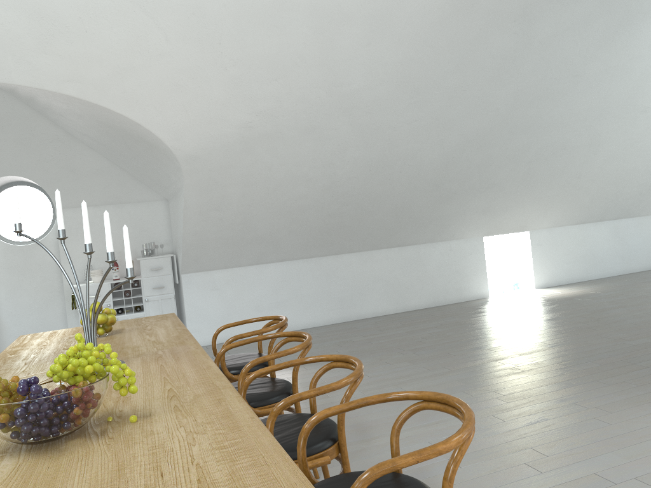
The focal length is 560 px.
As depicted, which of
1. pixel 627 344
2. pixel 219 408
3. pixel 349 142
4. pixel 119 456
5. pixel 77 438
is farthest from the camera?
pixel 349 142

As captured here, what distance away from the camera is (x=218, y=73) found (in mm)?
4688

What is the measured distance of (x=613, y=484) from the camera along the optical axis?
259 centimetres

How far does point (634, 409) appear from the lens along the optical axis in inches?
136

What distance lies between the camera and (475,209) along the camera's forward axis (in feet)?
25.2

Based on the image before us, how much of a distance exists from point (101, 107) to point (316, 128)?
198cm

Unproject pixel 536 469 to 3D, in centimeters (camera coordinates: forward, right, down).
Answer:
(282, 106, 121)

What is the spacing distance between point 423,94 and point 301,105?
1262mm

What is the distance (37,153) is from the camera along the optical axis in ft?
21.0

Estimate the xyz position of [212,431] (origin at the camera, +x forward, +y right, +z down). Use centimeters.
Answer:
(154, -31, 56)

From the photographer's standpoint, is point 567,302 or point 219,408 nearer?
point 219,408

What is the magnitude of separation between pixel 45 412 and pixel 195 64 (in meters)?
3.59

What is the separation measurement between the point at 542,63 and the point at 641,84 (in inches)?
64.1

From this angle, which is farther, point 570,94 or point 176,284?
point 176,284

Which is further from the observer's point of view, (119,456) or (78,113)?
(78,113)

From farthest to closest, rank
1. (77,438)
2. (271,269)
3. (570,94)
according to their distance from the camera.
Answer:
(271,269), (570,94), (77,438)

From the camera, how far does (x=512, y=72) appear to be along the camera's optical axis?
571 centimetres

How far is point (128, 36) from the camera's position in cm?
419

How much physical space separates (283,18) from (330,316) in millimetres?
4184

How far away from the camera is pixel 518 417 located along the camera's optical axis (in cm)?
352

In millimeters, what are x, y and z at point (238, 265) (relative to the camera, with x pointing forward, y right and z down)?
(7076, -1090, 488)

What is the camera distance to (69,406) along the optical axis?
1.50m

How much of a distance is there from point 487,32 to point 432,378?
10.3ft
